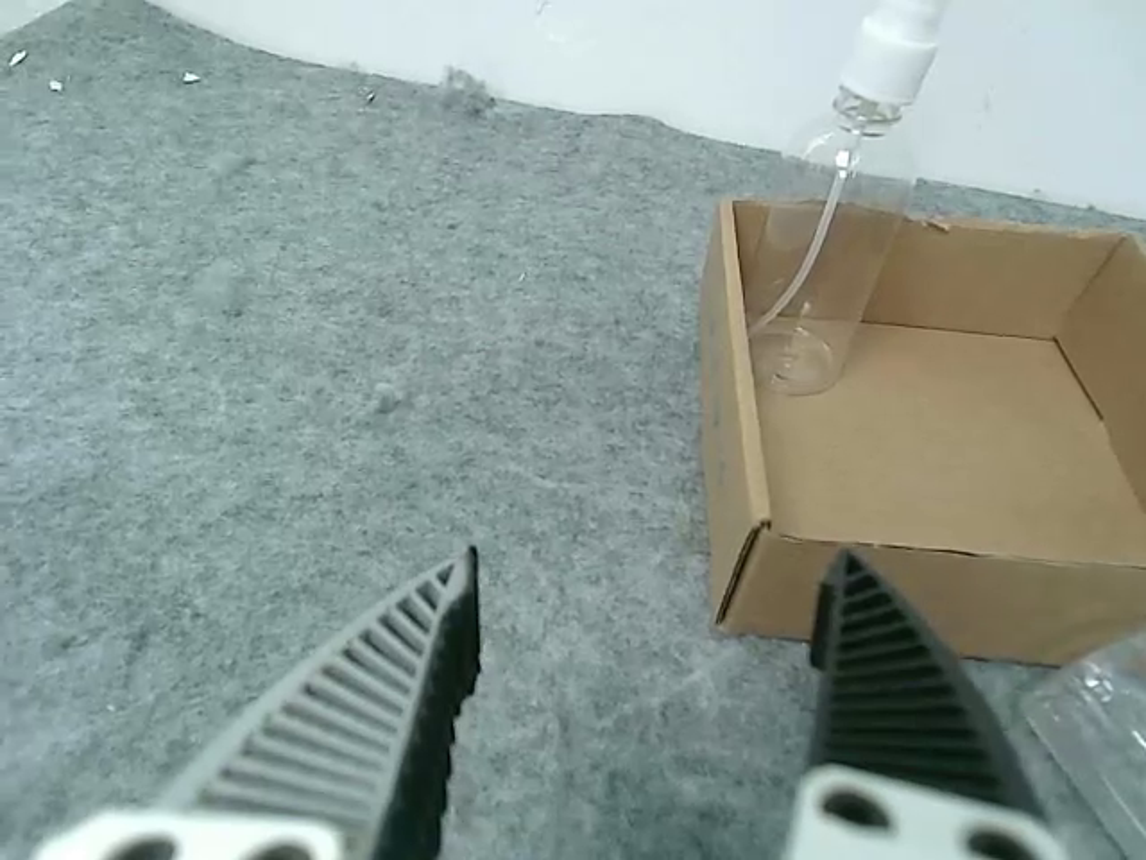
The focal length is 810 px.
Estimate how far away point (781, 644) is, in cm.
21.1
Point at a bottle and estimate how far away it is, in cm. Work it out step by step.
Location: (849, 165)
Edge pixels: (785, 170), (904, 210)
Span in pixels = √((904 − 785)² + (210 − 170)²) = 126 px
Real span ≈ 4.0 cm
Depth = focal length × real span / span in pixels = 810 × 4.0 / 126 = 25.7 cm
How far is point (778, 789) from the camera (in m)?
0.189
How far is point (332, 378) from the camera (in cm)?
28.5
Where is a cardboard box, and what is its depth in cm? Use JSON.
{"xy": [973, 455], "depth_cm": 28.4}
